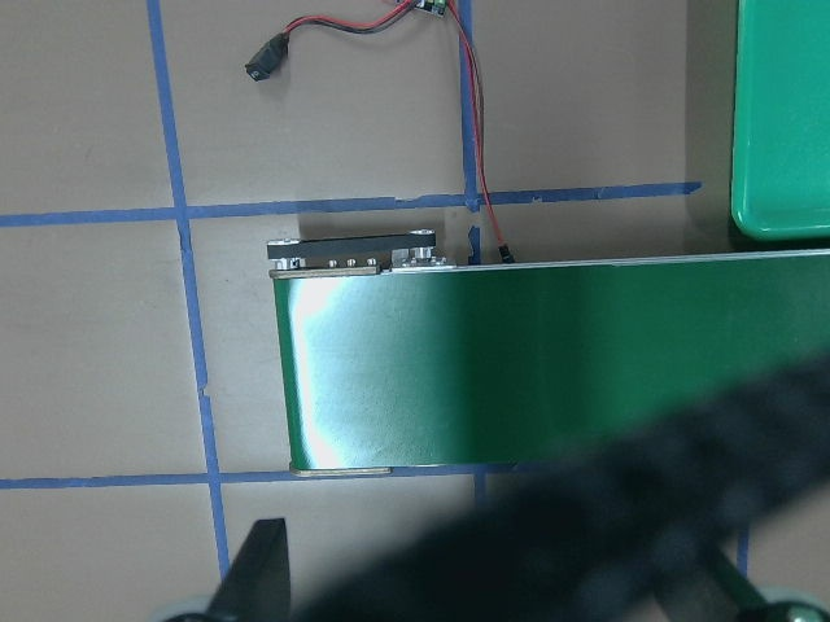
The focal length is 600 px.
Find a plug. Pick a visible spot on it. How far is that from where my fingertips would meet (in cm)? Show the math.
Where the fingertips would meet: pixel (465, 528), depth: about 16.0 cm
Plug: pixel (266, 61), depth: about 45.2 cm
Forward = object depth - fingertip depth = 45.2 - 16.0 = 29.2 cm
Right of the fingertips: about -12.7 cm
Down from the fingertips: about -24.7 cm
Distance = sqrt(forward^2 + right^2 + down^2) = sqrt(29.2^2 + (-12.7)^2 + (-24.7)^2) = 40.3 cm
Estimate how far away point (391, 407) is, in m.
0.45
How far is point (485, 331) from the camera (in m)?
0.44
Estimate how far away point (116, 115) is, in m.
0.48
